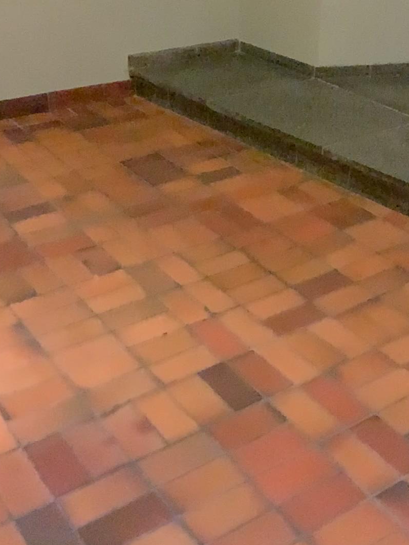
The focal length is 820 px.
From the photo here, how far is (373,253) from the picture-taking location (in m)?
2.88

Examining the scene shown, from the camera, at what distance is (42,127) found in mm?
3862

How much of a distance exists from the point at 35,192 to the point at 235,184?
0.81 meters

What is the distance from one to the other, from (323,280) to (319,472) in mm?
877

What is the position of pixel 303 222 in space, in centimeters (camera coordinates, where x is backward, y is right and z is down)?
(-307, 38, -19)

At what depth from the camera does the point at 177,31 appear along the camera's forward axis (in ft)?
14.2

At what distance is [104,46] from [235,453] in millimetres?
2696

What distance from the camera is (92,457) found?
2.04 m

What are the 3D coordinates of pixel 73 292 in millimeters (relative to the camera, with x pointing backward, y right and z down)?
(-2681, -423, 62)

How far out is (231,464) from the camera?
202cm

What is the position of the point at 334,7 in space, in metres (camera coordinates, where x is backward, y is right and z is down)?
(-3.95, 0.65, -1.32)

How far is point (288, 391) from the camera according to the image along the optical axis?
2.26 meters

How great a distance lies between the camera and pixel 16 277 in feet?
9.04

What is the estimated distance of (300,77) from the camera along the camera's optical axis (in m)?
4.07

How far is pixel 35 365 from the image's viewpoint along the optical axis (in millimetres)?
2351
